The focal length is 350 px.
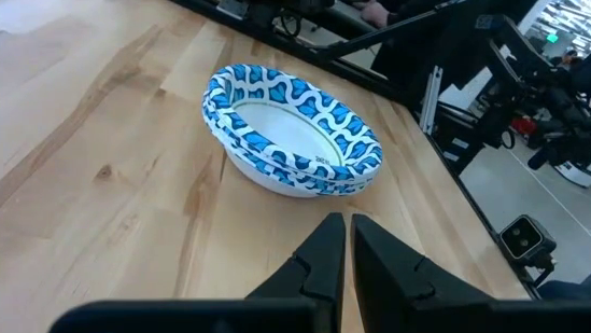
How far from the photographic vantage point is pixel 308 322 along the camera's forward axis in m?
0.034

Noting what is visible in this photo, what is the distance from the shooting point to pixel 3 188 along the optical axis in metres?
0.191

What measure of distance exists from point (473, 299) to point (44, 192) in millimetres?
221

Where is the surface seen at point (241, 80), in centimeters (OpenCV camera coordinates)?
(-5.1, -8.3, 34.1)

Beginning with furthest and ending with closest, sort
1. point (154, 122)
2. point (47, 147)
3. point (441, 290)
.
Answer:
point (154, 122) → point (47, 147) → point (441, 290)

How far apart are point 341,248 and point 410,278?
0.063 ft

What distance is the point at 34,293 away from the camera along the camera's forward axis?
16.3cm

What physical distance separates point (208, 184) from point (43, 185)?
0.310 feet

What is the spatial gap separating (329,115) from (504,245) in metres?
0.249

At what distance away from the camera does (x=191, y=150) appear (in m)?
0.272

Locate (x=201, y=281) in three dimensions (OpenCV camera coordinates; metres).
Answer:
(-0.053, 0.065, 0.200)

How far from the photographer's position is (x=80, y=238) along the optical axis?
0.620 ft

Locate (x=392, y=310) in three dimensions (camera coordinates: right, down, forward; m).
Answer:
(0.018, 0.027, 0.065)

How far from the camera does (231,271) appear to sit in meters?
0.213

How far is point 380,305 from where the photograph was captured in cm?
7.1

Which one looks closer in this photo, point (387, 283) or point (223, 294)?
point (387, 283)

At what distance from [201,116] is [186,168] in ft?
0.226

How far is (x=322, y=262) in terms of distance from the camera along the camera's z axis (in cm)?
7.1

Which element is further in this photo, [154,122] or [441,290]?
[154,122]

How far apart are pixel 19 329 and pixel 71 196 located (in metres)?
0.074

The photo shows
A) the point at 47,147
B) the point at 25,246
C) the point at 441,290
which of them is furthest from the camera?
the point at 47,147

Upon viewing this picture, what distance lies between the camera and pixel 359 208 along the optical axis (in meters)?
0.313

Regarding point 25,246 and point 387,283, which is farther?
point 25,246
